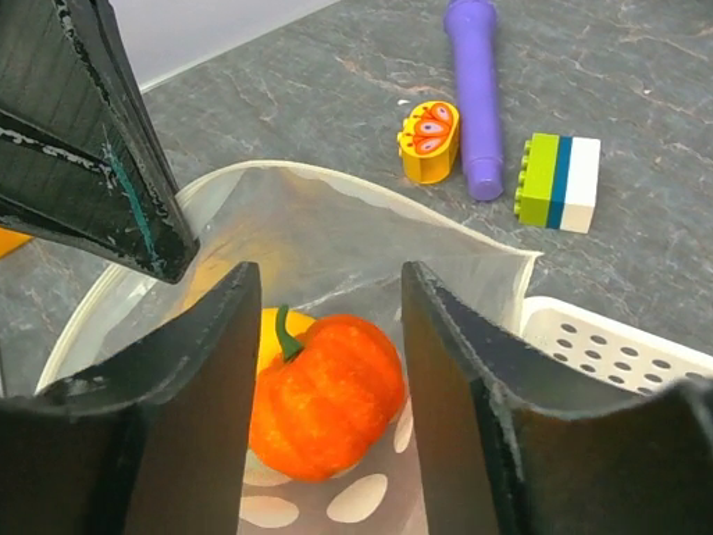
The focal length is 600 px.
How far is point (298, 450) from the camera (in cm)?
26.4
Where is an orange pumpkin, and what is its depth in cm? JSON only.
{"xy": [330, 387], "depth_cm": 26.7}
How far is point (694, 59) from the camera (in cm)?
51.8
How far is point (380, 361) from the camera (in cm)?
27.8
